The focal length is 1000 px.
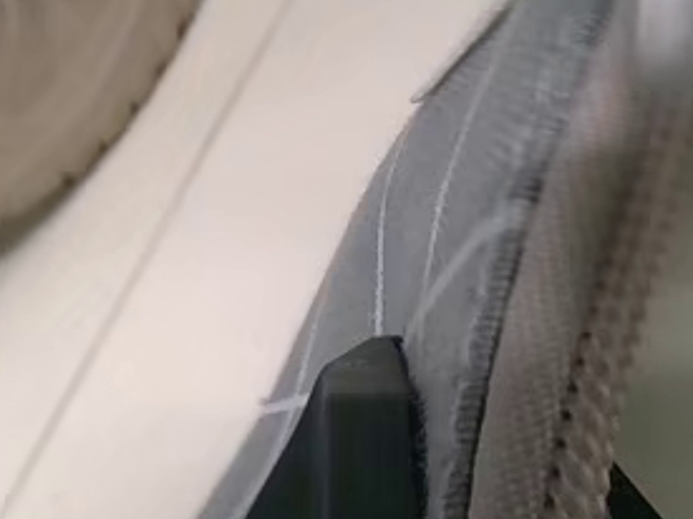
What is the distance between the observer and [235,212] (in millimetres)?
254

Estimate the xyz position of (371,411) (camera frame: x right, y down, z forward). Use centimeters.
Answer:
(0.2, 1.1, 6.9)

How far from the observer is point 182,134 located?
300mm

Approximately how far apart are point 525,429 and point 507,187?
1.7 cm

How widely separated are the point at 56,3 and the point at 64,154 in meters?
0.047

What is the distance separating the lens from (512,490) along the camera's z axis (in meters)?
0.064

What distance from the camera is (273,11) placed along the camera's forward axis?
30.6 cm

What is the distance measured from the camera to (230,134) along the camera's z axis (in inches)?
10.98

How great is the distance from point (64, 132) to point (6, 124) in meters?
0.018

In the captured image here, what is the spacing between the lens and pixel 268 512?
6.7cm

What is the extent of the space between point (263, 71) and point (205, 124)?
2.4 cm

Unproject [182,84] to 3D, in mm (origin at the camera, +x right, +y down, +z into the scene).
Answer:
(-53, -56, 321)

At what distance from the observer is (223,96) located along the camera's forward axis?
0.971ft

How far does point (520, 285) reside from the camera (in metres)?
0.067

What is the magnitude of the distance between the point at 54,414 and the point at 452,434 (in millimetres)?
208

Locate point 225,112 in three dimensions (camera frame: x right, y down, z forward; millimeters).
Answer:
(-35, -43, 290)

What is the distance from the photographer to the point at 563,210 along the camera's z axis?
0.223 feet
